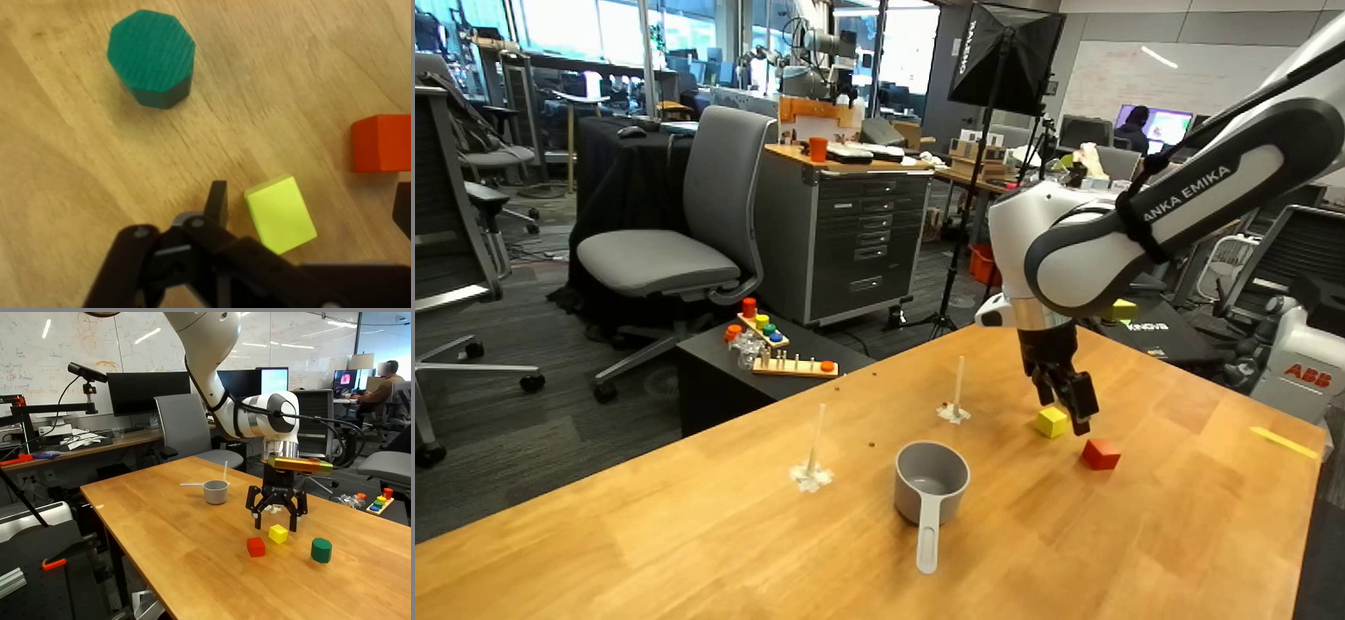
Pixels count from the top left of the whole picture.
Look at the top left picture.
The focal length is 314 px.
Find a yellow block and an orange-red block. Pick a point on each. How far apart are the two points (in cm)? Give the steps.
Yellow block: at (282, 216), depth ~ 15.8 cm
Orange-red block: at (393, 143), depth ~ 17.4 cm
Difference in the image plane ~ 7.3 cm
Depth difference = 17.4 - 15.8 = 1.6 cm
Total distance = sqrt(difference in the image plane**2 + depth difference**2) = sqrt(7.3**2 + 1.6**2) = 7.5 cm
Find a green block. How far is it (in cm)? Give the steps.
Location: (152, 55)
Edges: (121, 81), (188, 34)
Size in the image = sqrt((188 - 121)**2 + (81 - 34)**2) = 82 px
Actual size ~ 3.7 cm
Depth = focal length * actual size / size in the image = 314 * 3.7 / 82 = 14.2 cm
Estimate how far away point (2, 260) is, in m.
0.16
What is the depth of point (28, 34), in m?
0.17
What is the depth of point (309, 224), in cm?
16.0
